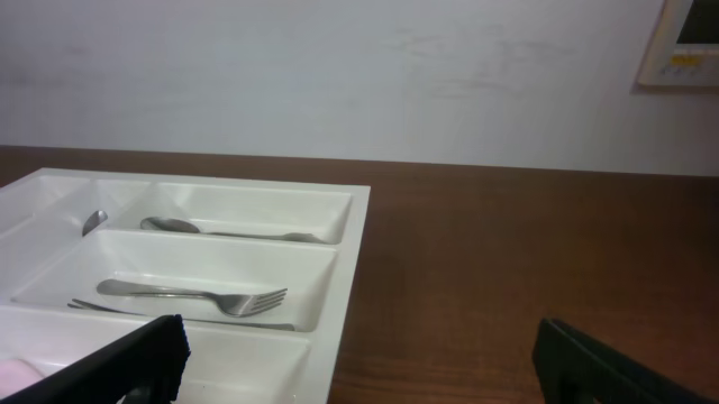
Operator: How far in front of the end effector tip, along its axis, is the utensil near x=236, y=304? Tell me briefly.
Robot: Estimated 18.8 centimeters.
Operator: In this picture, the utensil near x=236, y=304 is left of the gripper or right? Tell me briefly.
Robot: Left.
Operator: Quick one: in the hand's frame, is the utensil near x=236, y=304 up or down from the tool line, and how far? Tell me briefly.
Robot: Shift 15.1 centimeters down.
